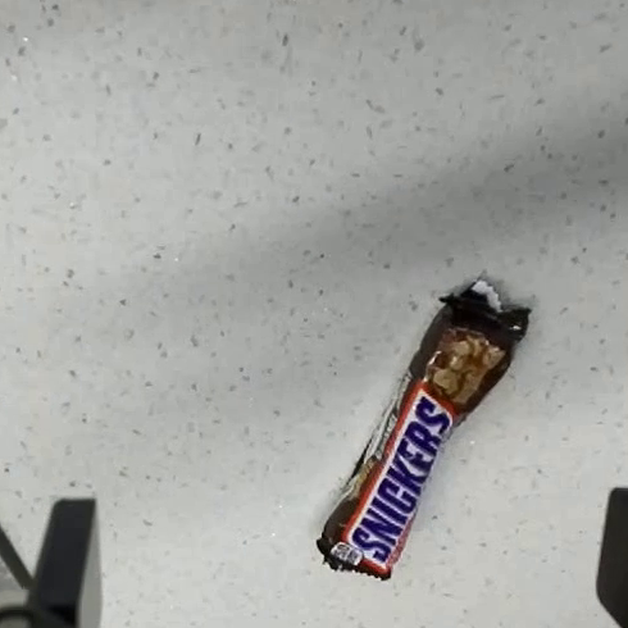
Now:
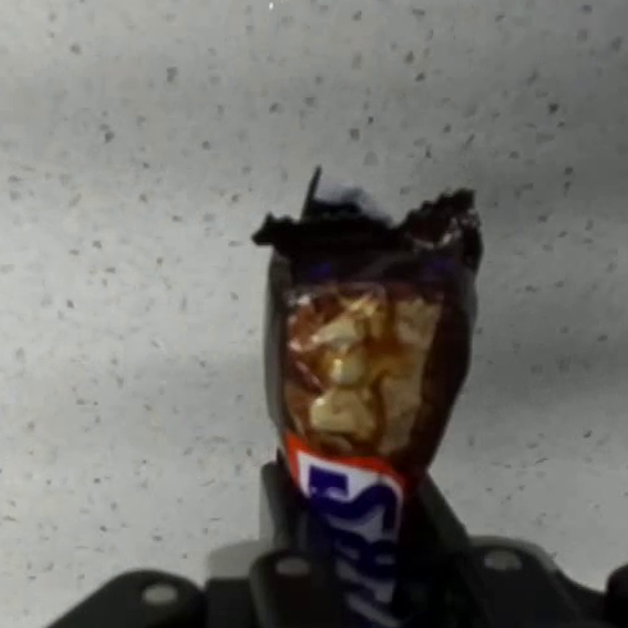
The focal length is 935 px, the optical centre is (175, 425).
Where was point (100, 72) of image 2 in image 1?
[405, 273]
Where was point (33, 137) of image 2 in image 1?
[367, 321]
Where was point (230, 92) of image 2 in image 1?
[489, 260]
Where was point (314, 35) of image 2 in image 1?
[538, 213]
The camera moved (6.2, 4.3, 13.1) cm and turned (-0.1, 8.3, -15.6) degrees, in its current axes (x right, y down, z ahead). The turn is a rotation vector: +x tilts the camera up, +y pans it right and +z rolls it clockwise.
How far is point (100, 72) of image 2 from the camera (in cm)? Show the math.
Same point in image 1: (405, 273)
Lens distortion: small
Corrected for the turn = (405, 273) rotated by (0.1, -8.3, 15.6) degrees = (298, 323)
Shift in y = 323 - 72 = 251 px
Pixels from centre = 323 - 425 = -102 px
Depth = (focal length * move down - pixels from centre * move ahead) / shift = (935 * 4.3 - (-102) * 13.1) / 251 = (4020.5 - (-1336.2)) / 251 = 5356.7 / 251 = 21.3 cm
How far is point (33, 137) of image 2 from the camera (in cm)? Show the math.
Same point in image 1: (367, 321)
Lens distortion: small
Corrected for the turn = (367, 321) rotated by (0.1, -8.3, 15.6) degrees = (251, 358)
Shift in y = 358 - 137 = 221 px
Pixels from centre = 358 - 425 = -67 px
Depth = (focal length * move down - pixels from centre * move ahead) / shift = (935 * 4.3 - (-67) * 13.1) / 221 = (4020.5 - (-877.7)) / 221 = 4898.2 / 221 = 22.2 cm
